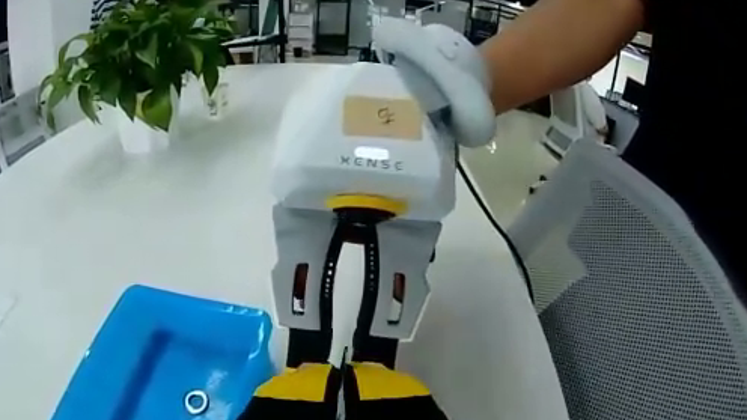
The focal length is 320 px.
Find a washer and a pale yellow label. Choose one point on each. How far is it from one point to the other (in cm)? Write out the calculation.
Washer: at (198, 401), depth ~ 18.6 cm
Pale yellow label: at (368, 115), depth ~ 9.6 cm
Difference across the image ~ 19.6 cm
Depth difference = 18.6 - 9.6 = 9.0 cm
Distance = sqrt(difference across the image**2 + depth difference**2) = sqrt(19.6**2 + 9.0**2) = 21.6 cm
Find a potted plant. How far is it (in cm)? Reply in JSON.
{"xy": [160, 38], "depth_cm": 37.8}
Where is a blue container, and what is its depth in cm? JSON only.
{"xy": [163, 343], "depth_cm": 22.1}
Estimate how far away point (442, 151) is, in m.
0.098
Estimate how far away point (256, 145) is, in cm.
57.1
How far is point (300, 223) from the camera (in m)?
0.157
